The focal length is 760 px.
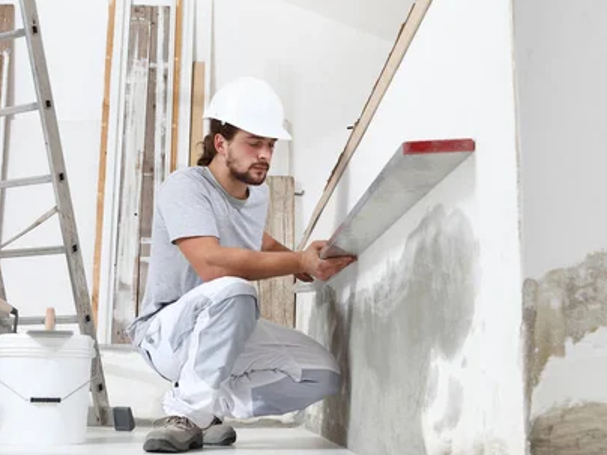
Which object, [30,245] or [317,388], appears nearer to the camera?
[317,388]

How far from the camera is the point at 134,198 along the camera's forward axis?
5.06m

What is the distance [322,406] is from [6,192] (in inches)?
124

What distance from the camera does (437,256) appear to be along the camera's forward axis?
1.45 metres

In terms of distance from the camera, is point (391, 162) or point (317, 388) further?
point (317, 388)

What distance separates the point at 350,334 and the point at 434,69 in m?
1.14

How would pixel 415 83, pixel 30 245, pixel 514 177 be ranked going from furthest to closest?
pixel 30 245 → pixel 415 83 → pixel 514 177

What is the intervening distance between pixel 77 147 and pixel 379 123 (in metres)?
3.64

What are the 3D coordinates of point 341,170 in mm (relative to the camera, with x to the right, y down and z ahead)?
(128, -193, 2598)

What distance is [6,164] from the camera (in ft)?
16.9

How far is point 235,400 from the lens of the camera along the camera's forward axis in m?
2.49

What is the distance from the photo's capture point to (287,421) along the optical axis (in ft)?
12.0

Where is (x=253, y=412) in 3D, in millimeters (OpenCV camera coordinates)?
(-164, 603, 2478)

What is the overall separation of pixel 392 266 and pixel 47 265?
3717 mm

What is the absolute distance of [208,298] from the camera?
7.39ft

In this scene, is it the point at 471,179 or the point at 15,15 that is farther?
the point at 15,15

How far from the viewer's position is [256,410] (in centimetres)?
249

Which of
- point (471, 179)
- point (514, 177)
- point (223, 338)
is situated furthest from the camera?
point (223, 338)

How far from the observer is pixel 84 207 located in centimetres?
511

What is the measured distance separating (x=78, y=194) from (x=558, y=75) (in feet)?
14.6

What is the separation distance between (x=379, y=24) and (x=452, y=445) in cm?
446

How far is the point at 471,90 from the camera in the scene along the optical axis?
4.19ft

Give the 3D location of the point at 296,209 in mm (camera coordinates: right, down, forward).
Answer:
(-48, -124, 5279)
